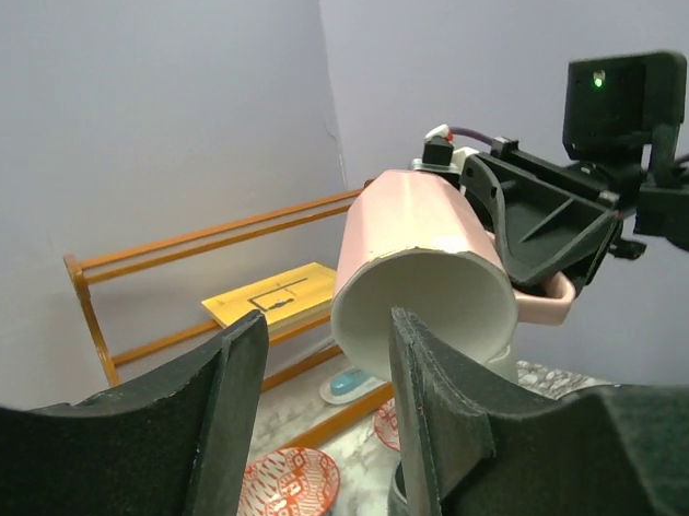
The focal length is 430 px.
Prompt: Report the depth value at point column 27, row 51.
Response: 19.6 inches

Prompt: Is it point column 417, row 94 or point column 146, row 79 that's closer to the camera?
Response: Point column 146, row 79

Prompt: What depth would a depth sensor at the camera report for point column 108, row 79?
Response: 22.0 inches

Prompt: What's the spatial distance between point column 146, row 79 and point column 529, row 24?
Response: 20.6 inches

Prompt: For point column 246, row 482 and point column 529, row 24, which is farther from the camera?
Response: Point column 529, row 24

